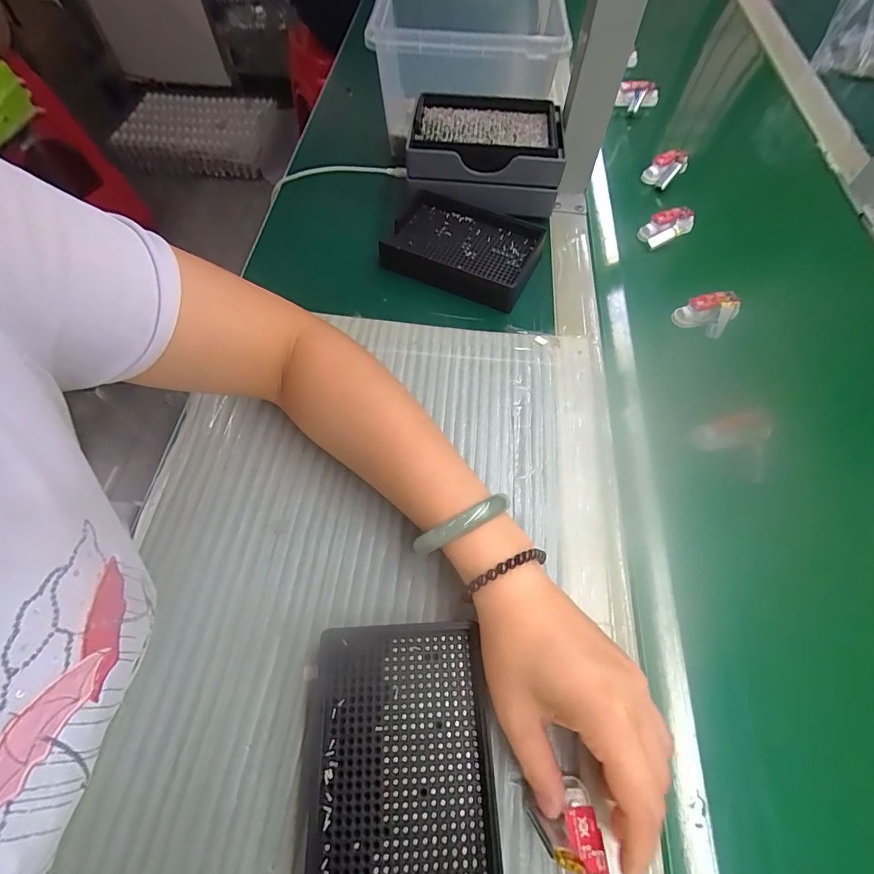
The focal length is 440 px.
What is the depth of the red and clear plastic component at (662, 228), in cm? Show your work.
Edges: (638, 240), (693, 212)
Actual size ≈ 6.5 cm
Size in the image = √((693 − 638)² + (240 − 212)²) = 62 px
Distance = focal length × actual size / size in the image = 440 × 6.5 / 62 = 46.1 cm
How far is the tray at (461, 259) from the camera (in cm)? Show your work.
Edges: (395, 222), (532, 273)
Actual size ≈ 14.2 cm
Size in the image = √((532 − 395)² + (273 − 222)²) = 146 px
Distance = focal length × actual size / size in the image = 440 × 14.2 / 146 = 42.8 cm
